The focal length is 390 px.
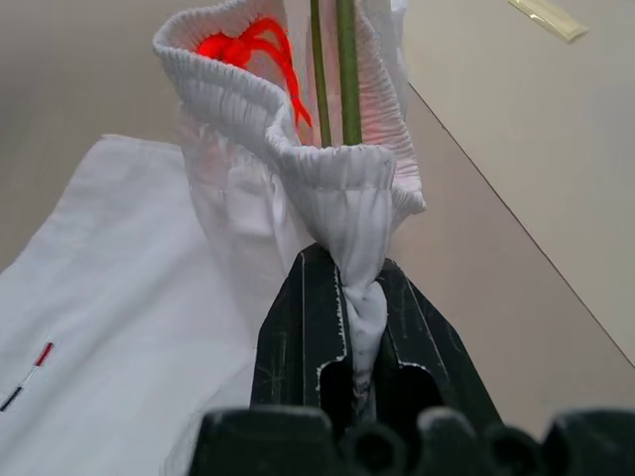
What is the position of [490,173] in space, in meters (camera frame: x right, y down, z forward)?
(0.144, -0.052, 0.320)

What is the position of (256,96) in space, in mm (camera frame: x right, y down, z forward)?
(-15, -35, 98)

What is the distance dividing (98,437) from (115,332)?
0.052 m

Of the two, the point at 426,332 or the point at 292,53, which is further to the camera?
the point at 292,53

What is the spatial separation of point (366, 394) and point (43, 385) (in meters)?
0.205

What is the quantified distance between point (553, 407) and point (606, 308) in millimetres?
90

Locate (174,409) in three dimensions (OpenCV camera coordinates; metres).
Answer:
(-0.072, 0.088, 0.199)

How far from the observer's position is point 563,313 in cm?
26.5

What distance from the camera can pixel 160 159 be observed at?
0.270 m

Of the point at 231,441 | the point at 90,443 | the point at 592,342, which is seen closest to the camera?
the point at 231,441

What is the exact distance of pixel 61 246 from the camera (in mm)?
235

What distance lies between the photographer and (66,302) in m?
0.220

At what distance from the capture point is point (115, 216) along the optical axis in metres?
0.249

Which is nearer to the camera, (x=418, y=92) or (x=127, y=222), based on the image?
(x=127, y=222)

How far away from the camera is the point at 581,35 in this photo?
452 mm

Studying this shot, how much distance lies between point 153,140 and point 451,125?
245 mm

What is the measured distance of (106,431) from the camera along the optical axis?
0.626 ft

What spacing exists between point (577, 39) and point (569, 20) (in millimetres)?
33

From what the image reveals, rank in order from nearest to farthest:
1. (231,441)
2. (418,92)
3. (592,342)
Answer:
(231,441) < (592,342) < (418,92)

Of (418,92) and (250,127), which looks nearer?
(250,127)

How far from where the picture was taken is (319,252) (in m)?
0.074

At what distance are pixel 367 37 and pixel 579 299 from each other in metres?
0.253

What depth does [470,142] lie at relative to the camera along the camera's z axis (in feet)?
1.100
